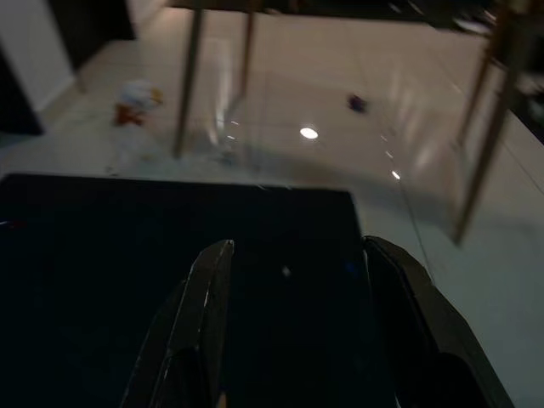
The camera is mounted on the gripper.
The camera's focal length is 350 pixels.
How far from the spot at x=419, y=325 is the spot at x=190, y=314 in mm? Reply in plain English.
As the crow flies, the spot at x=190, y=314 to the spot at x=419, y=325 is 48 millimeters.

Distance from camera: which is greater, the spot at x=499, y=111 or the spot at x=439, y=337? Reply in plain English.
Seen from the camera, of the spot at x=499, y=111 and the spot at x=439, y=337 the further one is the spot at x=499, y=111.

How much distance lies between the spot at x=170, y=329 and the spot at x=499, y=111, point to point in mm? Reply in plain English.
The distance of the spot at x=170, y=329 from the spot at x=499, y=111 is about 1017 millimeters.

